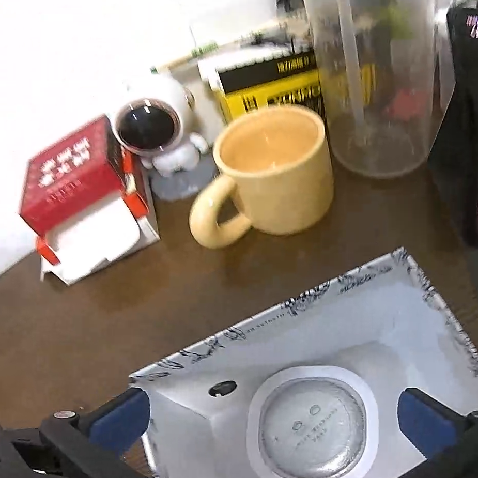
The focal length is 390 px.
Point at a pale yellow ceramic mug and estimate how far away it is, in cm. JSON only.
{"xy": [273, 178], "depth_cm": 27.4}
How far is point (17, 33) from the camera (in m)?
0.234
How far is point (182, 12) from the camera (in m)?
0.295
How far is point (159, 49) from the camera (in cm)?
31.8
